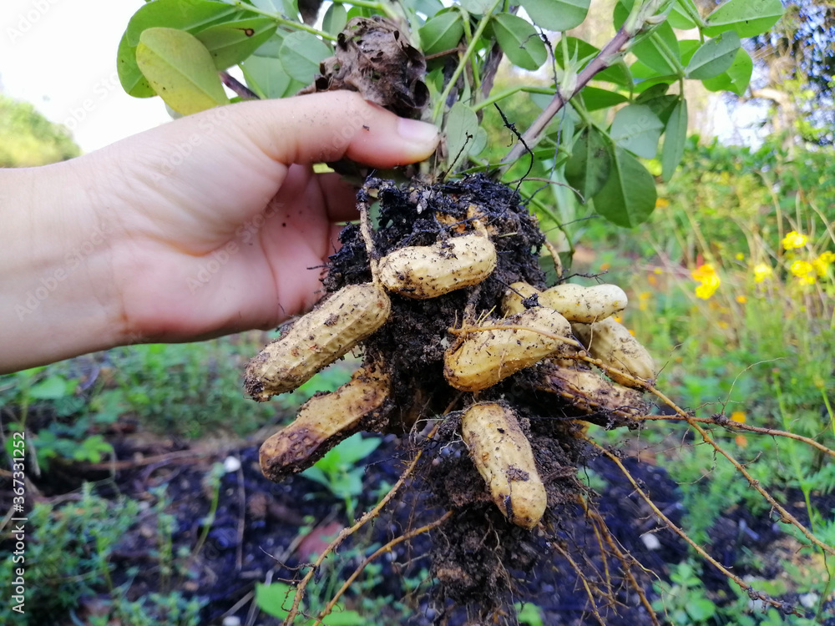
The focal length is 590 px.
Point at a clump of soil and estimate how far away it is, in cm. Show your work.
Location: (427, 391)
Endpoints: (427, 184), (503, 612)
Span in pixels = sqrt((503 - 427)**2 + (612 - 184)**2) = 435 px
Physical span ~ 13.0 cm
Distance = focal length * physical span / span in pixels = 590 * 13.0 / 435 = 17.6 cm
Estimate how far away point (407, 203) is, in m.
0.175
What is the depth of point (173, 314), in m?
0.217
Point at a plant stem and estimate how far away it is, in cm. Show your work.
Location: (559, 98)
Endpoints: (502, 172), (625, 30)
Span in pixels = sqrt((625 - 502)**2 + (172 - 30)**2) = 188 px
Physical span ~ 5.8 cm
Distance = focal length * physical span / span in pixels = 590 * 5.8 / 188 = 18.2 cm
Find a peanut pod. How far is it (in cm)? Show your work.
Location: (317, 340)
Endpoints: (247, 391), (384, 291)
Span in pixels = sqrt((384 - 247)**2 + (391 - 291)**2) = 170 px
Physical span ~ 4.4 cm
Distance = focal length * physical span / span in pixels = 590 * 4.4 / 170 = 15.3 cm
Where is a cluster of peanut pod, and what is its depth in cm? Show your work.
Location: (465, 348)
Endpoints: (248, 365), (639, 345)
Span in pixels = sqrt((639 - 248)**2 + (365 - 345)**2) = 392 px
Physical span ~ 10.6 cm
Distance = focal length * physical span / span in pixels = 590 * 10.6 / 392 = 16.0 cm
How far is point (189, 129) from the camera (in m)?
0.192
